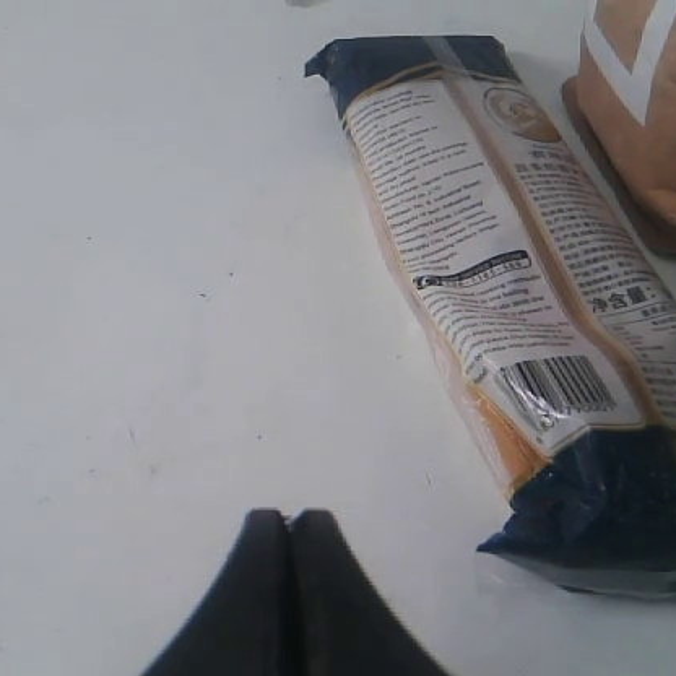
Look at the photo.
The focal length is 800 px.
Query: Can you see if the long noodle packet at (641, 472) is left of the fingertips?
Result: No
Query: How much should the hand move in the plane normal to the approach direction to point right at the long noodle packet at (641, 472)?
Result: 9.3 cm right, 3.0 cm down
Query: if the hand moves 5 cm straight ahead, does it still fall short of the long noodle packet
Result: Yes
